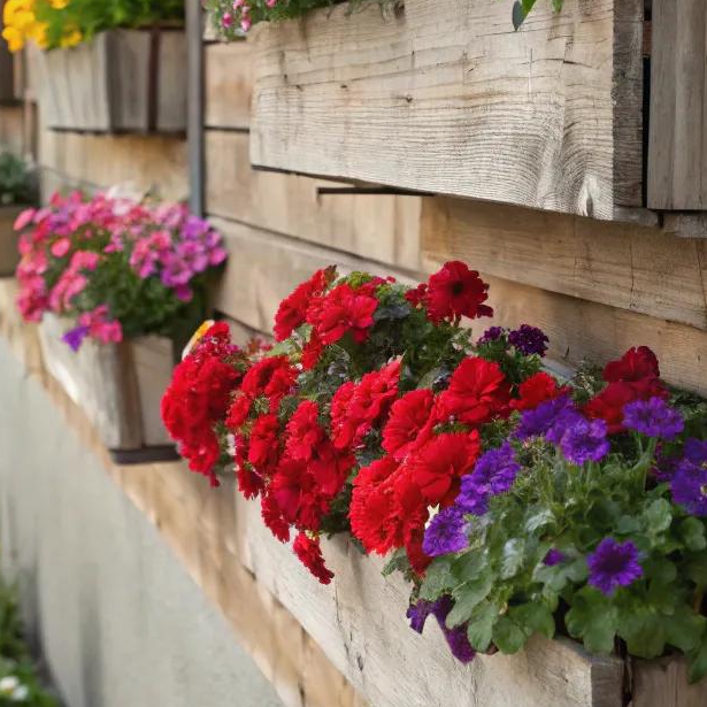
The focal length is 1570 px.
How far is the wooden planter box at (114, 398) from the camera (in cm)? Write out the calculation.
Edge pixels: (39, 324), (175, 455)
Real span ≈ 41.5 cm
Apparent span = sqrt((175 - 39)^2 + (455 - 324)^2) = 189 px
Depth = focal length * real span / apparent span = 1570 * 41.5 / 189 = 344.7 cm
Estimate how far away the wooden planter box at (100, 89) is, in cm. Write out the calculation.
Edge pixels: (34, 81), (188, 81)
Real span ≈ 34.3 cm
Apparent span = 188 - 34 = 154 px
Depth = focal length * real span / apparent span = 1570 * 34.3 / 154 = 349.7 cm
